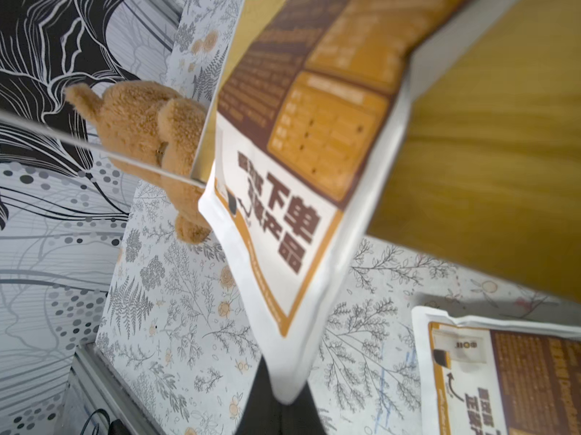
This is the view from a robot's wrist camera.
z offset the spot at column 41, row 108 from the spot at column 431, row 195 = 333 mm
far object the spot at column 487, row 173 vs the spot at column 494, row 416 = the spot at column 494, row 416
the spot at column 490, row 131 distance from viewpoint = 71 mm
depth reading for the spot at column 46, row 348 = 473 mm
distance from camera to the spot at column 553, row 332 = 157 mm
